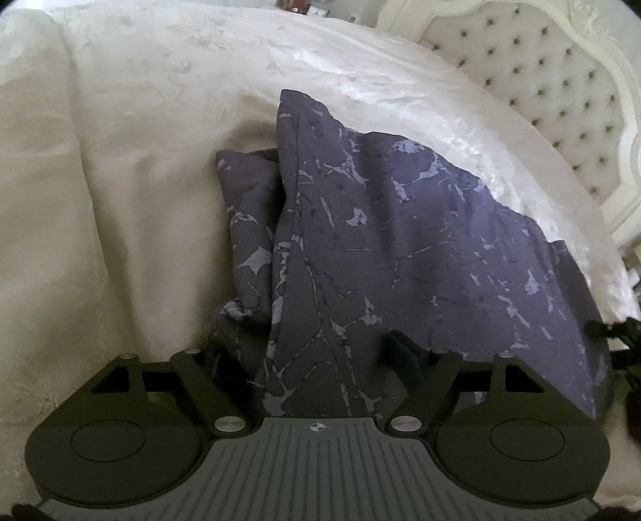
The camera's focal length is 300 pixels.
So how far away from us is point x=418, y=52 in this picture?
97.7 cm
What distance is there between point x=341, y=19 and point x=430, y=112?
137.6 cm
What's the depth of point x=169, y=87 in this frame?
22.3 cm
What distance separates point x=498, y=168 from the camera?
50.3 cm
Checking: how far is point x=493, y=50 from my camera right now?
92.7 cm
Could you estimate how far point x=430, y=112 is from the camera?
49.5 cm
